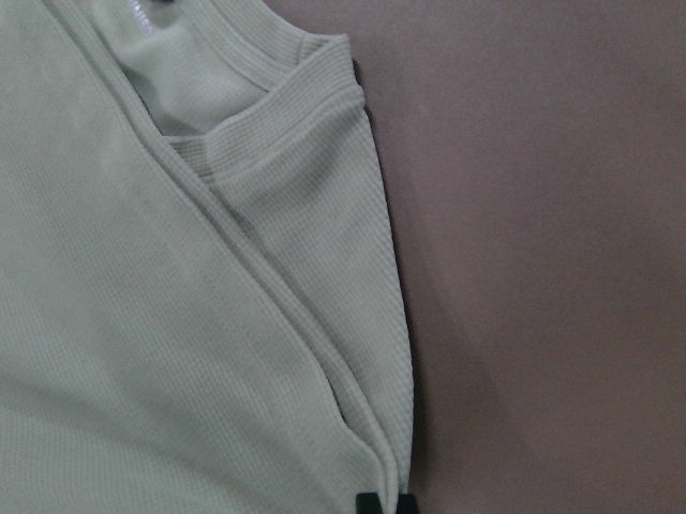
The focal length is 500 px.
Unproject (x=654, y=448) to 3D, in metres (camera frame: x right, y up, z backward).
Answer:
(0.093, -0.058, -0.148)

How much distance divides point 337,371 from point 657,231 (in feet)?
0.369

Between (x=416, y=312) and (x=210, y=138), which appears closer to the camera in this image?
(x=416, y=312)

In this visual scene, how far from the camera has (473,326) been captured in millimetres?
165

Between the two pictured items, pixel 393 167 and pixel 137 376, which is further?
pixel 137 376

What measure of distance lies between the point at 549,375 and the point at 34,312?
0.701 feet

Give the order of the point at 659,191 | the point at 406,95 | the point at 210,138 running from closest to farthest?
1. the point at 659,191
2. the point at 406,95
3. the point at 210,138

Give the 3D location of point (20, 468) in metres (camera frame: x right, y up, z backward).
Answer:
(-0.139, -0.092, -0.211)

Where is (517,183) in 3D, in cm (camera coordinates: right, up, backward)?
(5.7, 2.4, -16.3)

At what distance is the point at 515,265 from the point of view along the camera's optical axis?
16.2cm

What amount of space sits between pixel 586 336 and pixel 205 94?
167 mm

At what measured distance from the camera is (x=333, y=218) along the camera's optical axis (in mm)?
181

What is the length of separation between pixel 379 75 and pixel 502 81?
0.043 m

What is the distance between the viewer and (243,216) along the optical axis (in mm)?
193

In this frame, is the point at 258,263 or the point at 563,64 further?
the point at 258,263

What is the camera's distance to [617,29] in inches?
6.09

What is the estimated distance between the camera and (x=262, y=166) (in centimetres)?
18.9

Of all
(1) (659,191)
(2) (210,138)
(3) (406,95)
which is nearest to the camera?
(1) (659,191)

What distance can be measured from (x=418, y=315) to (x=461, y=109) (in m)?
0.072

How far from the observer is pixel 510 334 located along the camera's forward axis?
162 millimetres

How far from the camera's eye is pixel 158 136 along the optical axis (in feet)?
0.672

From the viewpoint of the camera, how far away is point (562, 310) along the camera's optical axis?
6.19 inches
